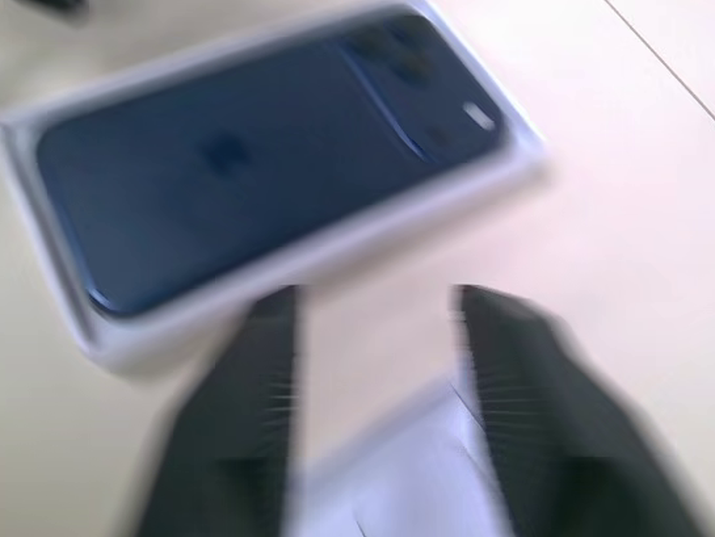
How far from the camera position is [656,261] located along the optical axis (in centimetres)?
19.3

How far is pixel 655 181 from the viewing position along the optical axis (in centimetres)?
20.7

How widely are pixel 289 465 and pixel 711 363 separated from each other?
167mm

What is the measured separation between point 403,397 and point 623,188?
12.3 cm

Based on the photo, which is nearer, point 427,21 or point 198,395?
point 198,395

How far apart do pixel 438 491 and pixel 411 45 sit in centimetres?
16.2

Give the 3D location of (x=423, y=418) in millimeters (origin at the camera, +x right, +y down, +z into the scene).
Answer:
(19, 44, 153)

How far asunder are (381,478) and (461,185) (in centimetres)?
10.1

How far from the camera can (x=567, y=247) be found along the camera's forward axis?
18.8cm

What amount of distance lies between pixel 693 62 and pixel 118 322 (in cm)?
26.2

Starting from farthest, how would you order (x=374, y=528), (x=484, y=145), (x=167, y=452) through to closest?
(x=484, y=145) → (x=374, y=528) → (x=167, y=452)

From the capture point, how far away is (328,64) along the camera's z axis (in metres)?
0.19

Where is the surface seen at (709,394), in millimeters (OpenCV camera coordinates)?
(116, 42, 175)

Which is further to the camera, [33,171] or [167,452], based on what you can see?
[33,171]

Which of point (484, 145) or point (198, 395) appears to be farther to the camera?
point (484, 145)

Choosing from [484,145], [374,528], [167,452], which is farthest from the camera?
[484,145]

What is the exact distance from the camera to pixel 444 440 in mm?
151

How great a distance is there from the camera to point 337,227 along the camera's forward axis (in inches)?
6.57

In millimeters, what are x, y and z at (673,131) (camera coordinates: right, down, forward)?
(131, -57, 219)

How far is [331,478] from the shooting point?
14.4 cm

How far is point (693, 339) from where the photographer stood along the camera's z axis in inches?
7.18

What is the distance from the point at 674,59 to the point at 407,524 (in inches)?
9.01

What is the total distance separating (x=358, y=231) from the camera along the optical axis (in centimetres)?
16.9
